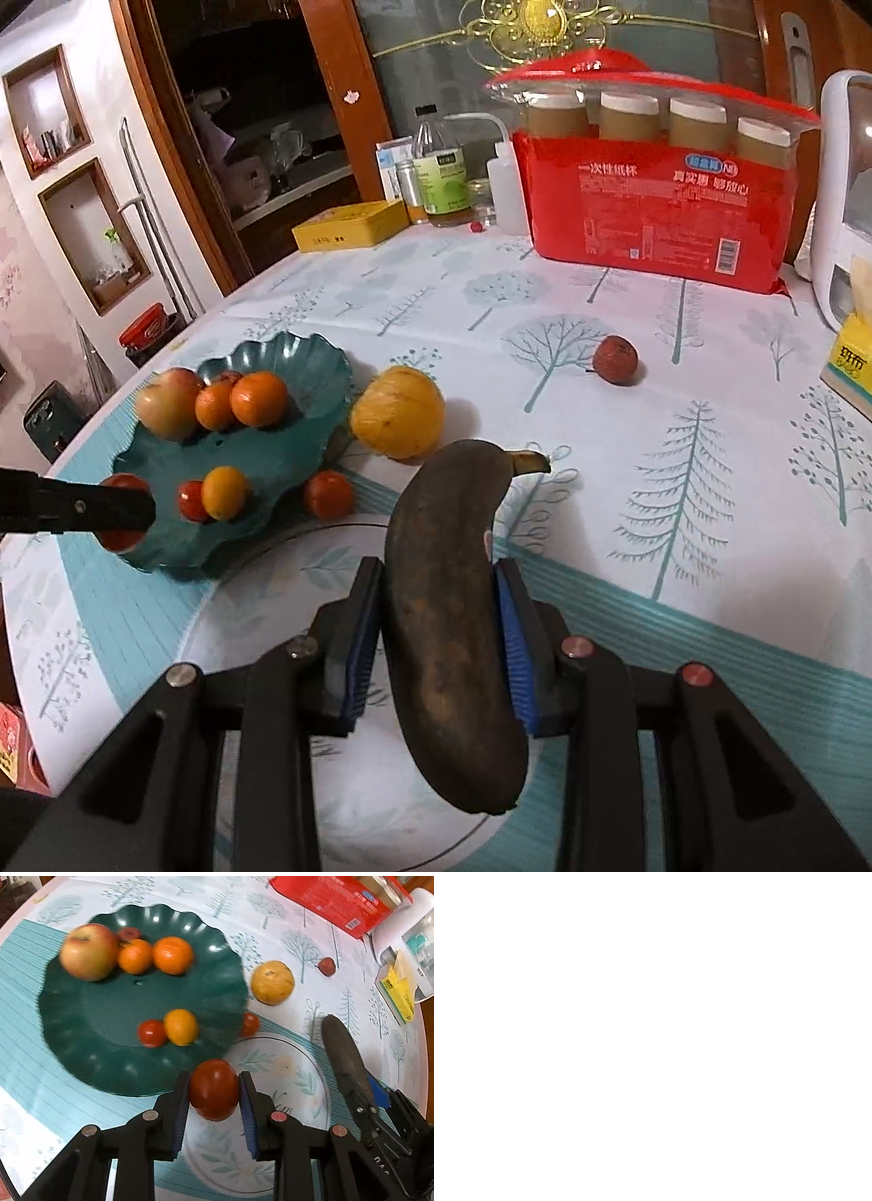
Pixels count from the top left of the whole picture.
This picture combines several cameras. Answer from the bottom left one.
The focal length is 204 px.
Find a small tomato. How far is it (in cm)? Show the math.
Location: (151, 1033)
Opposite edges: (147, 1020), (156, 1047)
Span in the image = √((156 - 147)² + (1047 - 1020)²) = 28 px
Physical span ≈ 2.7 cm
Depth = focal length · physical span / span in the image = 204 · 2.7 / 28 = 19.7 cm
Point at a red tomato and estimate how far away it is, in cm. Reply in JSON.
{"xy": [214, 1089], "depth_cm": 10.3}
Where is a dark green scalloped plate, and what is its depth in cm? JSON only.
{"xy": [86, 1034], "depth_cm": 18.6}
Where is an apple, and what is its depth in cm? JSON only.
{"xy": [90, 951], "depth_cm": 16.3}
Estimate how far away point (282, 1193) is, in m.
0.040
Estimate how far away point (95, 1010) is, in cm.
19.9
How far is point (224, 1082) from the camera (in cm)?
10.4
